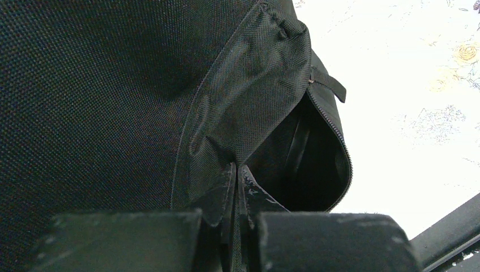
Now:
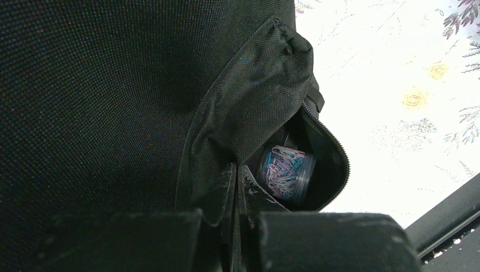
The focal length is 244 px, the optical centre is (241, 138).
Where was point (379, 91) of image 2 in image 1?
[397, 78]
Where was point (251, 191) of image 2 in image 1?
on the gripper
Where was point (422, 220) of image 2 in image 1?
[449, 218]
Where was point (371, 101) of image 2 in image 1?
[388, 89]
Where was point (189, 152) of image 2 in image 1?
[181, 152]
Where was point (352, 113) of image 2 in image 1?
[368, 102]
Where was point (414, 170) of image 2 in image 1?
[439, 163]
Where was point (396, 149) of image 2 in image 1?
[418, 141]
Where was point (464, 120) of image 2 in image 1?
out of view
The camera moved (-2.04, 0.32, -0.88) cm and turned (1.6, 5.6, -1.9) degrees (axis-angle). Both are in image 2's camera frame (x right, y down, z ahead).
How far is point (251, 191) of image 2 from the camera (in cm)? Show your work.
In image 1: it moves with the camera, so can't triangulate
Estimated depth ~ 9.8 cm
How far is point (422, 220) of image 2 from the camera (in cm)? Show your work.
In image 1: (449, 218)
Lens distortion: small
Without the rotation = (449, 218) rotated by (-1.6, -5.6, 1.9) degrees = (410, 226)
Parallax in x = 410 - 422 = -12 px
Pixels from centre = 410 - 241 = 169 px
Depth = (focal length * move right - pixels from centre * move ahead) / parallax = (244 * (-2.04) - 169 * (-0.88)) / (-12) = (-497.76 - (-148.72)) / (-12) = -349.04 / (-12) = 29.1 cm
